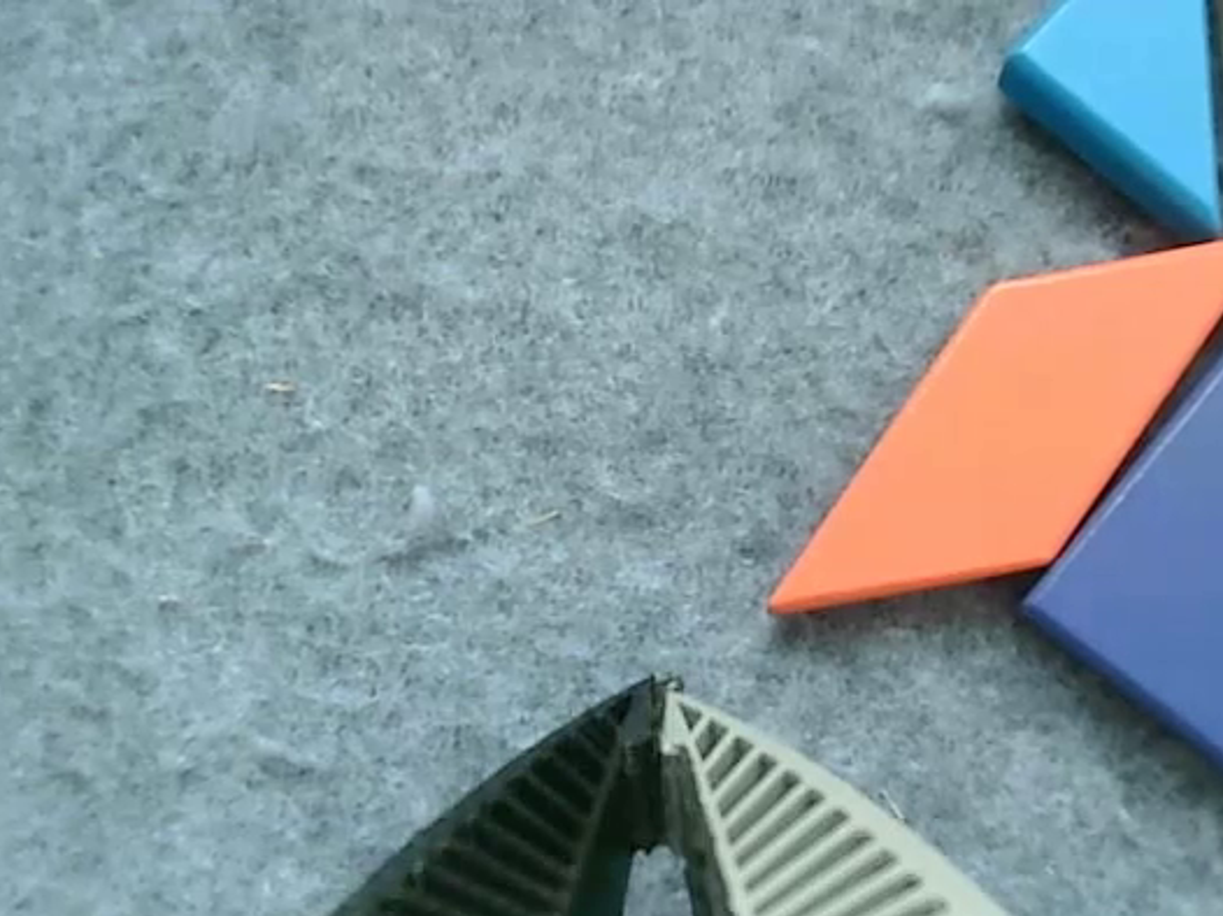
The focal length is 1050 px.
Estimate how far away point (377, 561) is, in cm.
14.2
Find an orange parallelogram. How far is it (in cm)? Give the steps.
Location: (1024, 419)
Edge pixels: (934, 363), (1106, 486)
Size in pixels = √((1106 − 934)² + (486 − 363)²) = 211 px
Real size ≈ 2.5 cm
Depth = focal length × real size ÷ size in pixels = 1050 × 2.5 ÷ 211 = 12.4 cm
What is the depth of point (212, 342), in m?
0.149
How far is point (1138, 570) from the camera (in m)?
0.122
